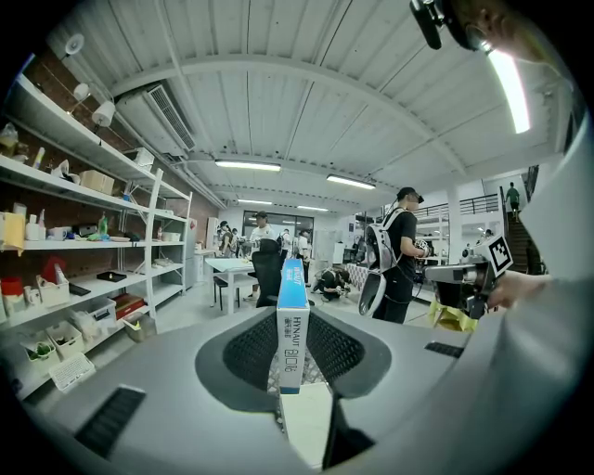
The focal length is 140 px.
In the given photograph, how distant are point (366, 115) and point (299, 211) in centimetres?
403.3

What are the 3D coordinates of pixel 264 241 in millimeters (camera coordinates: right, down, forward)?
(-307, 45, 1501)

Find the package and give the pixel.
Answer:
(290, 319)

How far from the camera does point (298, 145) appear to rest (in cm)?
224.9

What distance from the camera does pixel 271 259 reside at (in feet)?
5.127

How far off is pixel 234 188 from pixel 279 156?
2.388m

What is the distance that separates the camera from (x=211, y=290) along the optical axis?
205.9cm

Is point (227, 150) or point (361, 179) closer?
point (227, 150)

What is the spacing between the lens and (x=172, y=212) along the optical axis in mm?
1819

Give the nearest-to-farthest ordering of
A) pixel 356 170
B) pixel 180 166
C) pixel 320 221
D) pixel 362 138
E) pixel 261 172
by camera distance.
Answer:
1. pixel 362 138
2. pixel 180 166
3. pixel 356 170
4. pixel 261 172
5. pixel 320 221

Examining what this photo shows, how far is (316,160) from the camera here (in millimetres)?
2683

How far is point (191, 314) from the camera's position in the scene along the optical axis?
64.02 inches

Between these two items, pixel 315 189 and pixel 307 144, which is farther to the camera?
pixel 315 189

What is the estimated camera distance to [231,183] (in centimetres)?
405.1

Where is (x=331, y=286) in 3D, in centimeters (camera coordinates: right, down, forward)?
(81.0, 102.5, 279.8)

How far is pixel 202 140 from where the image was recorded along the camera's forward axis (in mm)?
1991

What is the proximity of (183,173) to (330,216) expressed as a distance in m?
5.007

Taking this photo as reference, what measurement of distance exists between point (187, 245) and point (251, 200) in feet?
9.280
